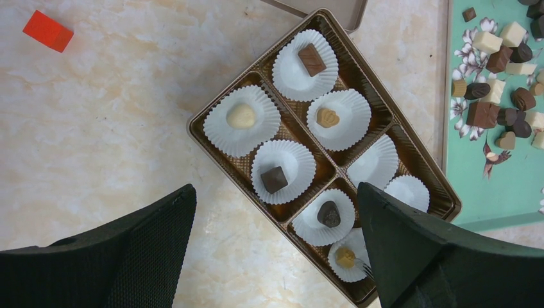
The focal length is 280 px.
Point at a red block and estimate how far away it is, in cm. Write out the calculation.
Pixel: (47, 30)
Endpoints: (41, 43), (55, 20)
Span in the image = √((55 − 41)² + (43 − 20)²) = 27 px
Physical span ≈ 2.5 cm
Depth = focal length × physical span / span in the image = 280 × 2.5 / 27 = 25.9 cm
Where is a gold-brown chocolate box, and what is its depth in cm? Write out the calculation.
Pixel: (290, 129)
Endpoints: (270, 220), (396, 106)
Span in the image = √((396 − 270)² + (220 − 106)²) = 170 px
Physical span ≈ 20.0 cm
Depth = focal length × physical span / span in the image = 280 × 20.0 / 170 = 32.9 cm
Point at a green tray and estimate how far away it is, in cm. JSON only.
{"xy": [487, 198], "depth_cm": 44.7}
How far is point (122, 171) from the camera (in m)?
0.319
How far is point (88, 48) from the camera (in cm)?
29.6
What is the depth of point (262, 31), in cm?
33.6
